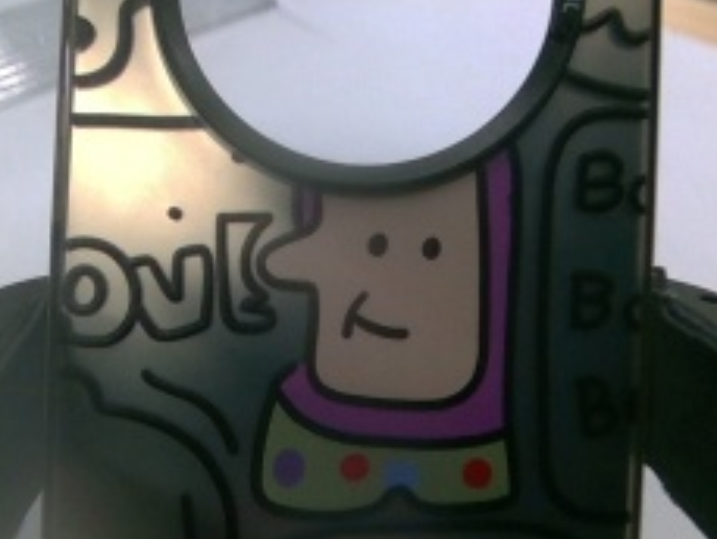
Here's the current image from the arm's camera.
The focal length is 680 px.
### In the actual world, point <511, 477> is how far from point <183, 477>? A rough figure will do.
36 mm.

### What is the depth value of point <565, 399>? A rough figure will do.
79 mm.

### From this vantage point, how far off is point <67, 123>? A rough figure will do.
73 mm.

### At what distance from the camera does point <511, 477> appear? A rough figure will do.
77 mm.

### depth of point <693, 305>
A rough figure will do.
85 mm.

